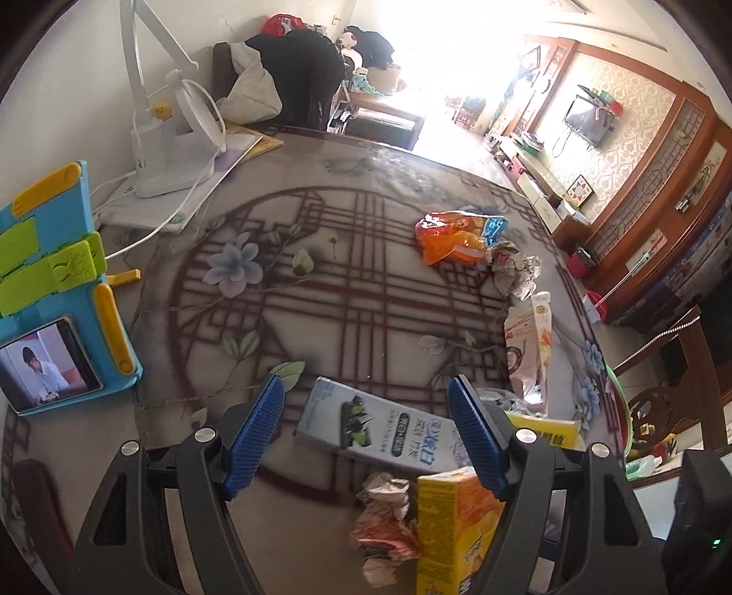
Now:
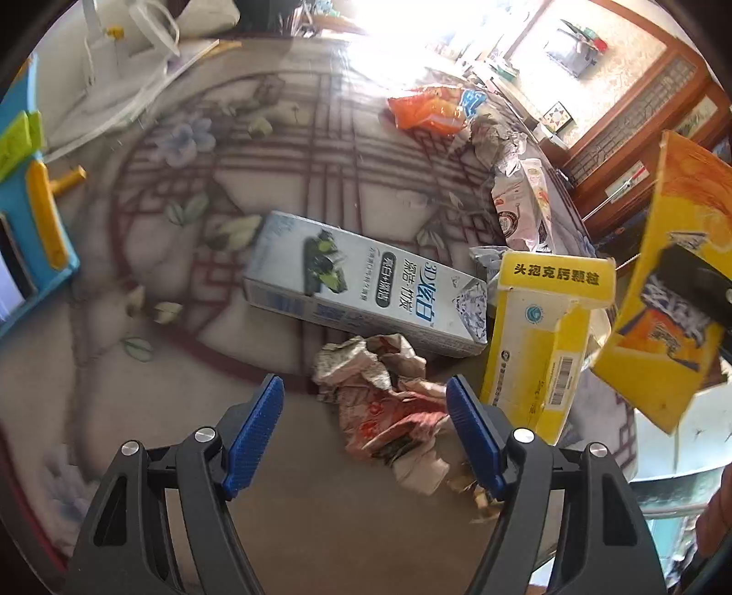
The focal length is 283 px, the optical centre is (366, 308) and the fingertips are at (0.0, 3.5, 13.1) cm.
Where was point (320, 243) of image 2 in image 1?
[353, 406]
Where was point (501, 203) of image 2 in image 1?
[511, 337]
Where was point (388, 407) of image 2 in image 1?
[392, 527]
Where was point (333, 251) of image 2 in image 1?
[362, 413]
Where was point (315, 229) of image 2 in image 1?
[350, 394]
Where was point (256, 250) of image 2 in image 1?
[305, 410]
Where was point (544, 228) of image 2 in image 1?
[540, 373]
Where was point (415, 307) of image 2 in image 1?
[420, 455]
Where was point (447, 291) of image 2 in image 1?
[447, 440]
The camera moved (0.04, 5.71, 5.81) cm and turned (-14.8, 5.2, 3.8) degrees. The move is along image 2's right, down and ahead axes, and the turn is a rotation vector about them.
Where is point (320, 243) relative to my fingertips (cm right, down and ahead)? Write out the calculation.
In image 1: (353, 406)
Lens distortion: too large to triangulate
Estimated depth ≈ 15.3 cm
Right of the camera = (x − centre x) × depth ÷ focal length = (320 − 366) × 15.3 ÷ 283 = -2.5 cm
Down from the camera = (y − centre y) × depth ÷ focal length = (243 − 308) × 15.3 ÷ 283 = -3.5 cm
Offset = (right, down, depth) − fingertips = (-2.5, -3.5, 15.3) − (0.0, 3.5, 13.1) = (-2.5, -7.0, 2.2) cm
Between the fingers? no
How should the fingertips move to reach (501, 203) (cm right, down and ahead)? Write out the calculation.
In image 1: (511, 337)
Lens distortion: too large to triangulate
Estimated depth ≈ 27.1 cm
Right of the camera ≈ 15.0 cm
Down from the camera ≈ -11.6 cm
Offset = (right, down, depth) − fingertips = (15.0, -11.6, 27.1) − (0.0, 3.5, 13.1) = (15.0, -15.1, 14.0) cm
Between the fingers? no
